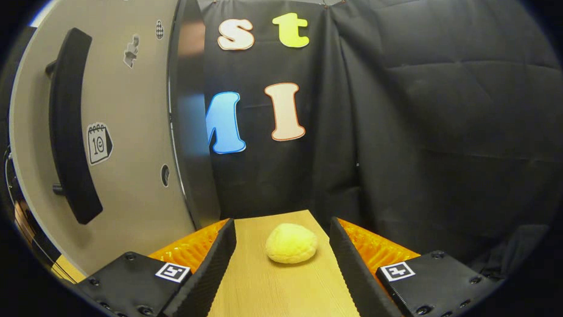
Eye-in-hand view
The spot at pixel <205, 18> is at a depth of 70cm.
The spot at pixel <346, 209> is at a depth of 96cm.
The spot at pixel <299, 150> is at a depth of 93cm.
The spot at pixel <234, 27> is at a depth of 76cm.
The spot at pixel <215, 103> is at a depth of 78cm.
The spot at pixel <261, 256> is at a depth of 57cm.
